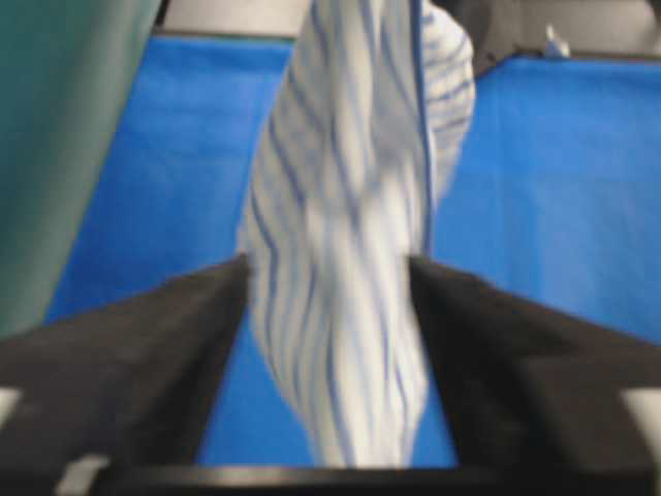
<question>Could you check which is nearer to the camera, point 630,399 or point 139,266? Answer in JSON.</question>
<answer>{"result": "point 630,399"}</answer>
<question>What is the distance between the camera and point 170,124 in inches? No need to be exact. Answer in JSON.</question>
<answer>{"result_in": 30}</answer>
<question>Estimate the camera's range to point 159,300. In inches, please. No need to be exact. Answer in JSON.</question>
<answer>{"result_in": 5}</answer>
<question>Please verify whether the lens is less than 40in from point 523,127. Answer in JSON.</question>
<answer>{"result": true}</answer>
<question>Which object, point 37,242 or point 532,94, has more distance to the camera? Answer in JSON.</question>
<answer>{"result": "point 532,94"}</answer>
